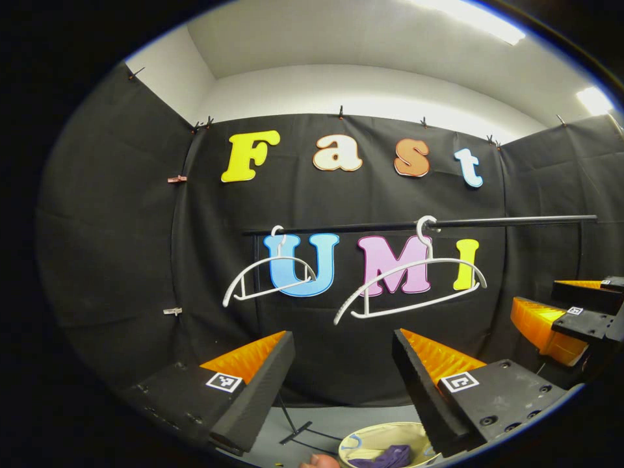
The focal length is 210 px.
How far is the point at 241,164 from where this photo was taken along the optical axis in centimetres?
94.3

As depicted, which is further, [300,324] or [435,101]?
[435,101]

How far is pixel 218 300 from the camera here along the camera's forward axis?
0.912m

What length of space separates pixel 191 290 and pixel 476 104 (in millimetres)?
2481

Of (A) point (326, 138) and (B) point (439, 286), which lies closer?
(B) point (439, 286)

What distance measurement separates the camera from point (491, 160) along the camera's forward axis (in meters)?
0.890

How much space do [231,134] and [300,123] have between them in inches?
15.17

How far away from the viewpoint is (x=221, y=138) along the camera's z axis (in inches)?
38.03

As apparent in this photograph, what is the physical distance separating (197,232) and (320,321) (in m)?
0.759

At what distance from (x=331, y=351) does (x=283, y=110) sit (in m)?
1.530

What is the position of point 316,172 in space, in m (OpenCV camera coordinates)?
(0.013, -0.328, 0.939)

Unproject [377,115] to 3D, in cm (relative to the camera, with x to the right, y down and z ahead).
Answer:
(35.4, -79.7, 98.9)

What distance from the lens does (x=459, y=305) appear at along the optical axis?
0.816m

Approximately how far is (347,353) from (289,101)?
168.4 cm

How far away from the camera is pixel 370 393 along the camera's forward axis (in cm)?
80.6

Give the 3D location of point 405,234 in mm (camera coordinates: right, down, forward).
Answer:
(426, 4, 885)

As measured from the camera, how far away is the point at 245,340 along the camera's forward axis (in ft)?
2.975

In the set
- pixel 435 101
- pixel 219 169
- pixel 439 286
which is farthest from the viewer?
pixel 435 101

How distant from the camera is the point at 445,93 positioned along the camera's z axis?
1078 mm

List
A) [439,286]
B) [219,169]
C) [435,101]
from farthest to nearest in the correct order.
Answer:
[435,101] > [219,169] > [439,286]

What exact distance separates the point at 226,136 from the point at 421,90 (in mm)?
1587

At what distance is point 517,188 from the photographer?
2.563 ft

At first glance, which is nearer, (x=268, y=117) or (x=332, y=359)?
(x=332, y=359)
